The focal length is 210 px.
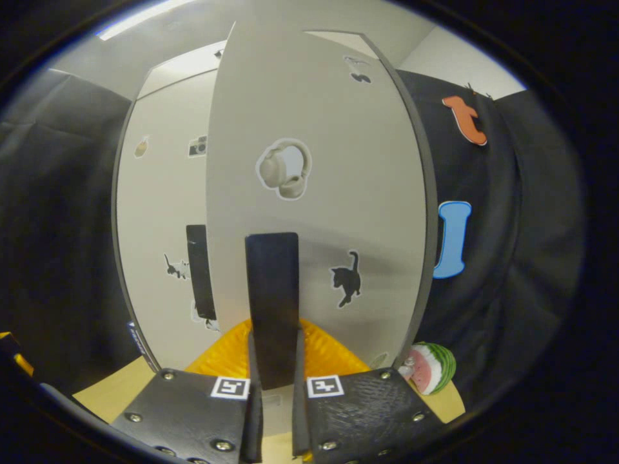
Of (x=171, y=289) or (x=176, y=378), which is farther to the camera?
(x=171, y=289)

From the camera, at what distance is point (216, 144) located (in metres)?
0.165

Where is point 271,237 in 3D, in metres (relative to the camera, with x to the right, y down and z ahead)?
(-0.023, 0.004, 0.126)

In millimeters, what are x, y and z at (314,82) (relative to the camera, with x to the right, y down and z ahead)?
(16, -204, 186)

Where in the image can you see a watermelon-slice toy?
[428, 368]

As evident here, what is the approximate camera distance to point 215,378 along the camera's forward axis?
0.212 ft

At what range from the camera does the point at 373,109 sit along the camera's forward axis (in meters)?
0.199

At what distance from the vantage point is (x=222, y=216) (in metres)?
0.168

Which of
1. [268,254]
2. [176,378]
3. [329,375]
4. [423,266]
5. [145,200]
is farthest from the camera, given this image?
[145,200]

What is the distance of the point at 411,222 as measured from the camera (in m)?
0.209

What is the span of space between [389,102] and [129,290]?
560 mm

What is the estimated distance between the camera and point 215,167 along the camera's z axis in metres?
0.165

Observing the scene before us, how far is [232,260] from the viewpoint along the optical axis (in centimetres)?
16.8

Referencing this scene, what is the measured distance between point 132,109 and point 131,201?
242 mm

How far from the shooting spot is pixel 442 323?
63.2 centimetres

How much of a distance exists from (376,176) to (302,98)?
5.01 inches

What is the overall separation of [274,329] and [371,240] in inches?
5.20

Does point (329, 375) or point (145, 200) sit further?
point (145, 200)
